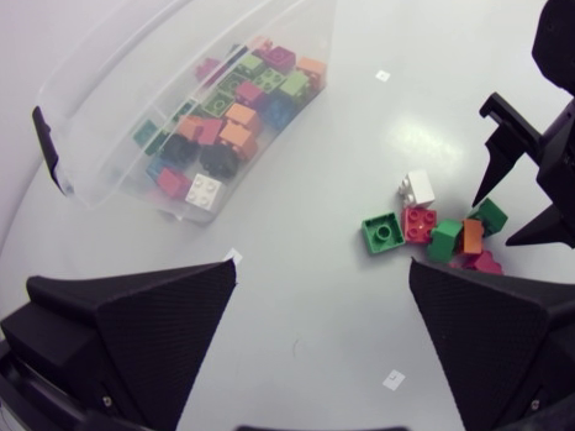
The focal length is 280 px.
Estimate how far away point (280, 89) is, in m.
0.24
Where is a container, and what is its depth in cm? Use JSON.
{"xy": [189, 79], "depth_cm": 12.9}
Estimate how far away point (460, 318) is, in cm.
6.5
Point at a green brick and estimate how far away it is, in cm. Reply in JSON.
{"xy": [380, 227], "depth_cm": 24.7}
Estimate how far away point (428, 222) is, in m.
0.25
